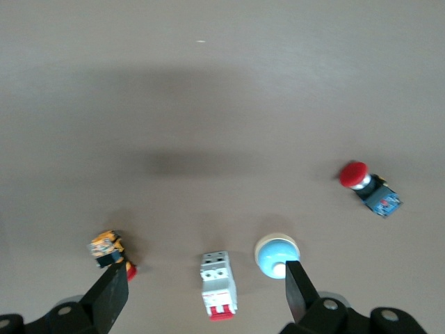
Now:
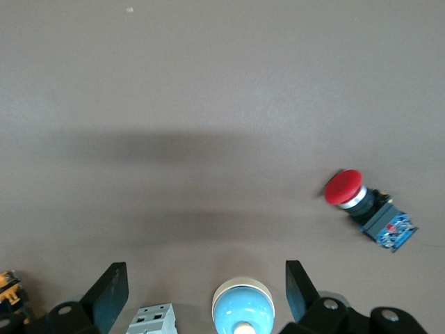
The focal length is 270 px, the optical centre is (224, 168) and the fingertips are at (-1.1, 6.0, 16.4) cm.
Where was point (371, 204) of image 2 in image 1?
[372, 186]
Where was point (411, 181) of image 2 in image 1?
[402, 169]
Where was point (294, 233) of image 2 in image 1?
[315, 204]
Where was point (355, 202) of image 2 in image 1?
[361, 186]
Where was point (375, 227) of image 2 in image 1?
[372, 201]
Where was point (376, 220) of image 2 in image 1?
[374, 196]
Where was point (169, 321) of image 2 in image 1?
[228, 262]
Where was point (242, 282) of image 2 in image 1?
[276, 237]
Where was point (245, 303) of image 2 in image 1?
[279, 250]
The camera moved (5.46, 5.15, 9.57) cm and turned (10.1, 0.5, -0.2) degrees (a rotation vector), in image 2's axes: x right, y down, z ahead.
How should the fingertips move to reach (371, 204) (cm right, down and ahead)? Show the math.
Match in image 1: (372, 186)
Lens distortion: small
Corrected for the turn = (372, 186) rotated by (-10.1, -0.5, 0.2) degrees = (373, 235)
Parallax in y = 235 - 204 = 31 px
Pixels from centre = 235 - 168 = 67 px
Depth = (focal length · move down - pixels from centre · move ahead) / parallax = (270 · 5.15 - 67 · 9.57) / 31 = (1390.5 - 641.19) / 31 = 749.31 / 31 = 24.2 cm
Right of the camera ≈ 13.4 cm
Down from the camera ≈ 3.3 cm
From the fingertips = (right, down, depth) - fingertips = (13.4, 3.3, 24.2) - (-1.1, 6.0, 16.4) = (14.5, -2.7, 7.8) cm
If I closed now, would that point be between the fingertips? no
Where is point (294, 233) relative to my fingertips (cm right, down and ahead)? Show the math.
Match in image 1: (315, 204)
Lens distortion: small
Corrected for the turn = (315, 204) rotated by (-10.1, -0.5, 0.2) degrees = (316, 254)
Parallax in x = 316 - 294 = 22 px
Pixels from centre = 316 - 224 = 92 px
Depth = (focal length · move right - pixels from centre · move ahead) / parallax = (270 · 5.46 - 92 · 9.57) / 22 = (1474.2 - 880.44) / 22 = 593.76 / 22 = 27.0 cm
Right of the camera = (x - centre x) · depth / focal length = (294 - 224) · 27.0 / 270 = 7.0 cm
Down from the camera = (y - centre y) · depth / focal length = (233 - 168) · 27.0 / 270 = 6.5 cm
From the fingertips = (right, down, depth) - fingertips = (7.0, 6.5, 27.0) - (-1.1, 6.0, 16.4) = (8.1, 0.5, 10.6) cm
If I closed now, would that point be between the fingertips? no
